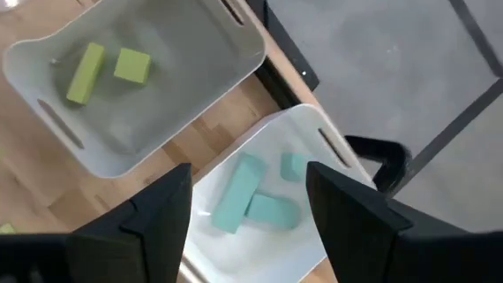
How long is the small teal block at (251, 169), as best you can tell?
9.3 cm
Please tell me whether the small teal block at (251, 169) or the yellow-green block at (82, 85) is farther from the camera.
The small teal block
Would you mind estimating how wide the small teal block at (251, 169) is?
3.2 cm
